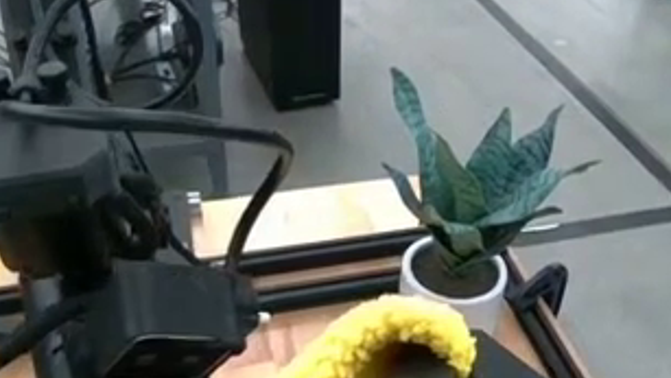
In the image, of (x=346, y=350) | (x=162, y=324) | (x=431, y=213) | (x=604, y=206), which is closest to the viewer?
(x=346, y=350)

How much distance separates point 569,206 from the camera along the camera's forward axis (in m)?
2.258

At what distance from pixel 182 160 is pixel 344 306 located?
1737 millimetres

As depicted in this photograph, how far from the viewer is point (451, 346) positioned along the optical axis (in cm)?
9.5

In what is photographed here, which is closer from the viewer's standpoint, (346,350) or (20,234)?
(346,350)

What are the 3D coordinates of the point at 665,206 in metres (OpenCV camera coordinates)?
(1.072, 0.056, 2.262)

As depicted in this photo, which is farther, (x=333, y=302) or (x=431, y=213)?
(x=333, y=302)

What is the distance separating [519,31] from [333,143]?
1286mm

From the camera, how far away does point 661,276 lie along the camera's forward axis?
198.5cm

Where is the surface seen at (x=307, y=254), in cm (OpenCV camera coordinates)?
(-2.9, 6.9, 74.6)

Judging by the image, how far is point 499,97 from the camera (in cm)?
282.4

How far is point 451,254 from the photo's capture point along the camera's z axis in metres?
0.613

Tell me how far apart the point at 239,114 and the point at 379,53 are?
756mm

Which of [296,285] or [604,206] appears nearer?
[296,285]

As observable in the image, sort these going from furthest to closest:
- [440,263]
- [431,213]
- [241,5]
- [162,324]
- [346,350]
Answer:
1. [241,5]
2. [440,263]
3. [431,213]
4. [162,324]
5. [346,350]

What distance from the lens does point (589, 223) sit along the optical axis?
2.183 metres

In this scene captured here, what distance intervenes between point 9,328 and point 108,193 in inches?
16.65

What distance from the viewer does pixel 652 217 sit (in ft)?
7.243

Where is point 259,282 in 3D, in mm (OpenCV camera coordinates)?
(-77, 96, 726)

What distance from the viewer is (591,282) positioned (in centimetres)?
196.0

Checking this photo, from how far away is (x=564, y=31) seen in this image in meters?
3.329

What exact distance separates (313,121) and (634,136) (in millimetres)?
1187

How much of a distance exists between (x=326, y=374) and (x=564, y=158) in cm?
251.5
